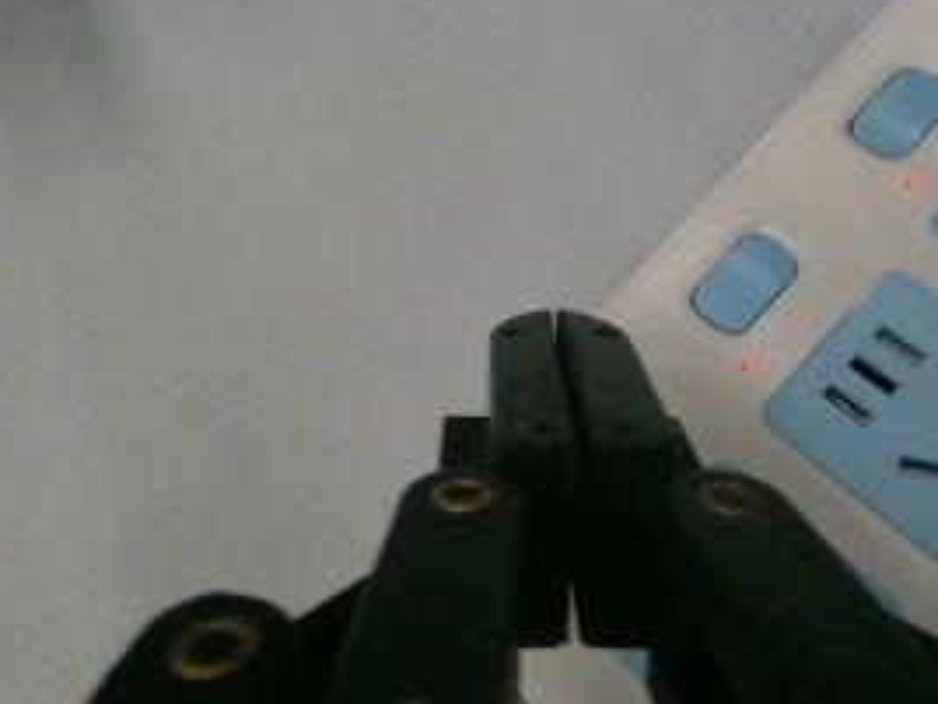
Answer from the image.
What gripper opening do I need for the switch (millimeters)? Answer: Around 12 millimetres across.
What is the length of the switch at its widest or tallest, whichever is longer (millimeters)? Answer: Maybe 18 millimetres.
How far is the switch from where the picture was taken (millimeters)? Answer: The depth is 129 millimetres.
